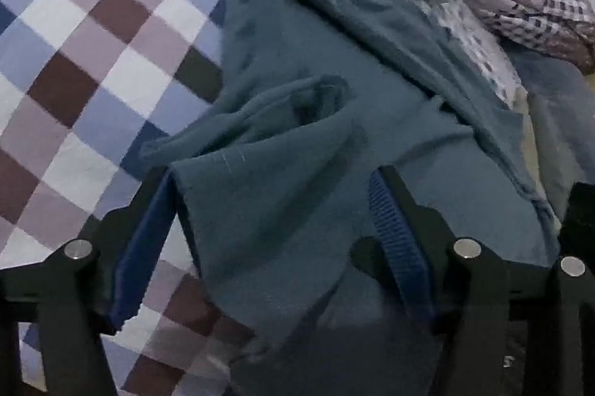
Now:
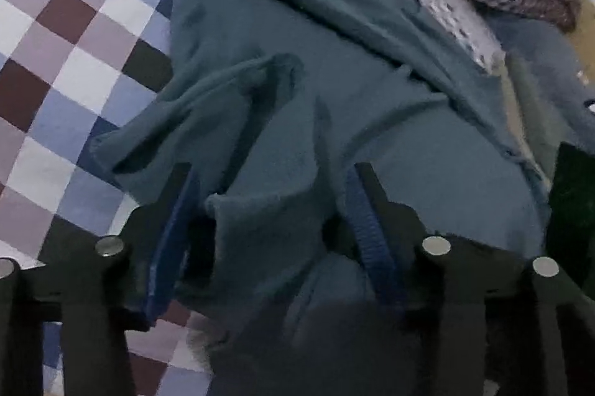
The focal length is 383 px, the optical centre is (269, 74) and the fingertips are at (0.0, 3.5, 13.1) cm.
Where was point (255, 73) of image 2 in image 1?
[305, 93]
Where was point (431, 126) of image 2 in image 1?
[457, 158]
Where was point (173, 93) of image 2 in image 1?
[229, 105]
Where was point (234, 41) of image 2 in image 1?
[286, 58]
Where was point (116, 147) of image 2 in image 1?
[171, 154]
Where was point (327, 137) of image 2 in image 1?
[365, 162]
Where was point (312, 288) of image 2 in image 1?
[340, 306]
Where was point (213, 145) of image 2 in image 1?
[266, 162]
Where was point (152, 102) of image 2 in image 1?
[207, 112]
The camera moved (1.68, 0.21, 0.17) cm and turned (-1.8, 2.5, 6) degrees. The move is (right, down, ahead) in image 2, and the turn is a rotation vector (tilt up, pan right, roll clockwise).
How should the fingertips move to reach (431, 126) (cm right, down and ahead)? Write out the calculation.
Match in image 1: (457, 158)
Lens distortion: too large to triangulate
Depth by eye ≈ 28.5 cm
Right of the camera ≈ 13.0 cm
Down from the camera ≈ 4.2 cm
Offset = (right, down, depth) - fingertips = (13.0, 4.2, 28.5) - (0.0, 3.5, 13.1) = (13.0, 0.7, 15.4) cm
Between the fingers? no
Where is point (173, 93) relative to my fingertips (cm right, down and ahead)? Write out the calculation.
Match in image 1: (229, 105)
Lens distortion: small
With the camera's turn undone = (229, 105) rotated by (1.8, -2.5, -6) degrees = (215, 98)
Parallax in x = 215 - 173 = 42 px
Pixels from centre = 215 - 269 = -54 px
Depth = (focal length * move right - pixels from centre * move ahead) / parallax = (383 * 1.68 - (-54) * 0.17) / 42 = (643.44 - (-9.18)) / 42 = 652.62 / 42 = 15.5 cm
Right of the camera = (x - centre x) * depth / focal length = (173 - 269) * 15.5 / 383 = -3.9 cm
Down from the camera = (y - centre y) * depth / focal length = (93 - 74) * 15.5 / 383 = 0.8 cm
Offset = (right, down, depth) - fingertips = (-3.9, 0.8, 15.5) - (0.0, 3.5, 13.1) = (-3.9, -2.7, 2.4) cm
Between the fingers? no
